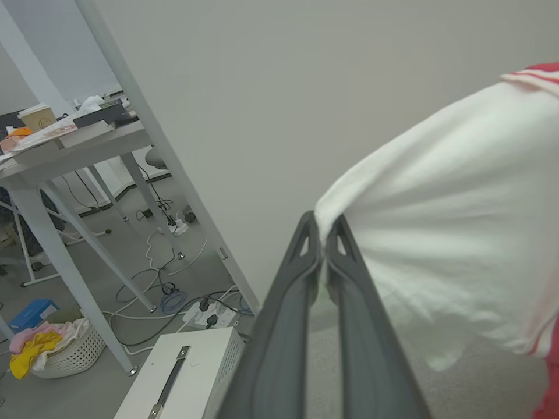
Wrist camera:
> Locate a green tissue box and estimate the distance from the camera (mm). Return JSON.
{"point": null, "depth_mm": null}
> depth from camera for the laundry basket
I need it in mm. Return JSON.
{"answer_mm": 1060}
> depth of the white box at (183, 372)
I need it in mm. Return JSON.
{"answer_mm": 788}
